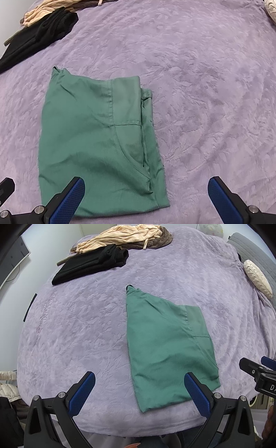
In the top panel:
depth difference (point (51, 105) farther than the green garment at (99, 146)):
0.07 m
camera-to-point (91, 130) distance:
0.26 m
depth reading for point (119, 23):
0.48 m
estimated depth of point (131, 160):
0.23 m
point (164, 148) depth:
0.28 m
